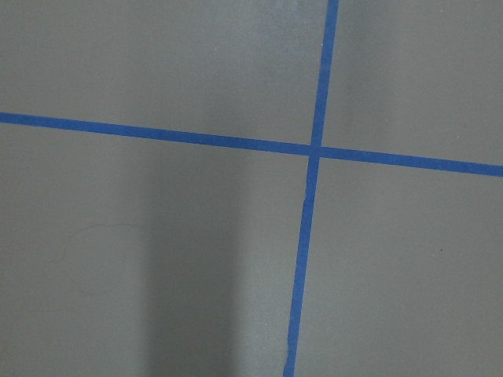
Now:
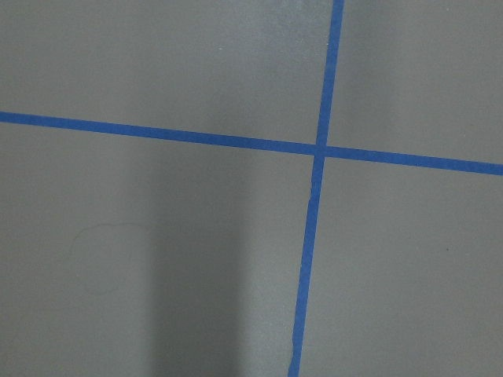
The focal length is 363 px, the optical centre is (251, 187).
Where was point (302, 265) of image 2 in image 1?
[297, 266]
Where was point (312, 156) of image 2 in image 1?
[307, 157]
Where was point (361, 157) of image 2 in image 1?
[356, 158]
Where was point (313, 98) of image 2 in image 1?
[308, 99]
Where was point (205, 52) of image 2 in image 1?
[200, 52]
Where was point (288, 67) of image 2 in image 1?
[282, 68]
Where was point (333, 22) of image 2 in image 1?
[328, 23]
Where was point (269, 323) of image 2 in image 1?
[264, 324]
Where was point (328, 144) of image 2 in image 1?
[322, 144]
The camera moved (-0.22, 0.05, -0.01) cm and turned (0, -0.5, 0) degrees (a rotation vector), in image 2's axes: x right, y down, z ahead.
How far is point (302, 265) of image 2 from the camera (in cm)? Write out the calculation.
Match in image 1: (297, 266)
Lens distortion: small
With the camera's turn undone = (297, 266) rotated by (0, 0.5, 0) degrees = (300, 266)
Parallax in x = 300 - 302 = -2 px, too small to triangulate
Depth by eye ≈ 34.5 cm
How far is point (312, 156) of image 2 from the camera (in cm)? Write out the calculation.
Match in image 1: (307, 157)
Lens distortion: small
With the camera's turn undone = (307, 157) rotated by (0, 0.5, 0) degrees = (310, 157)
Parallax in x = 310 - 312 = -2 px, too small to triangulate
Depth by eye ≈ 34.2 cm
